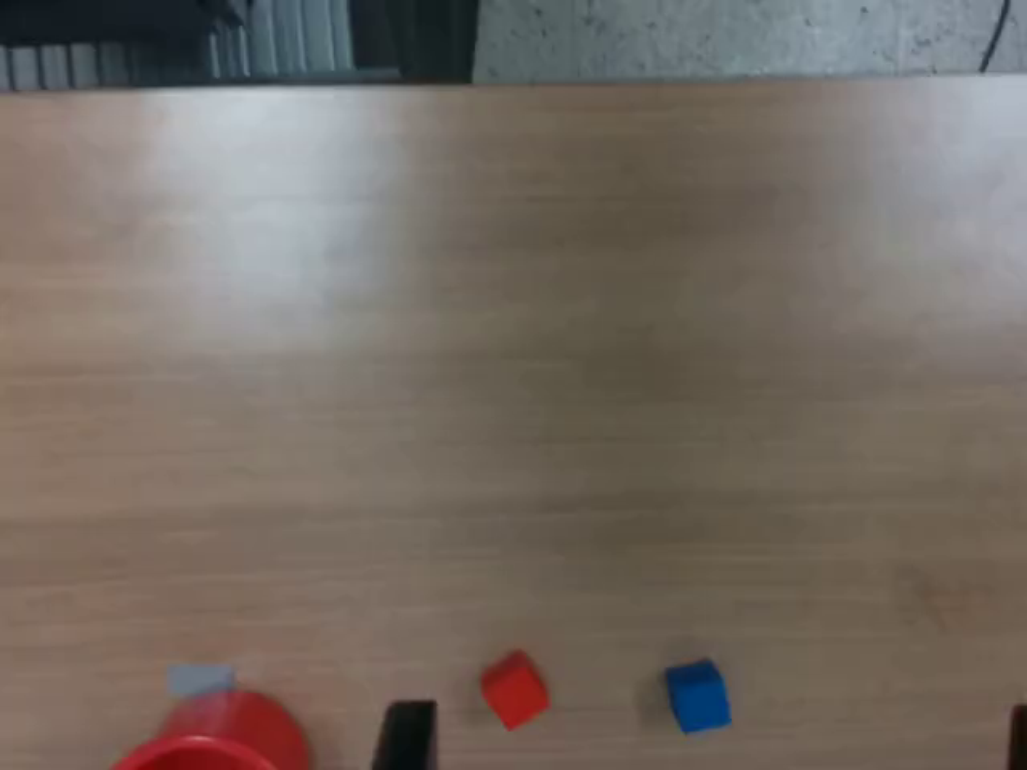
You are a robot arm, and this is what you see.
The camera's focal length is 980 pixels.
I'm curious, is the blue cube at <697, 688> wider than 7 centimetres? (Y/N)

N

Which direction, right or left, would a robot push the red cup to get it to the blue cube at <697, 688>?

right

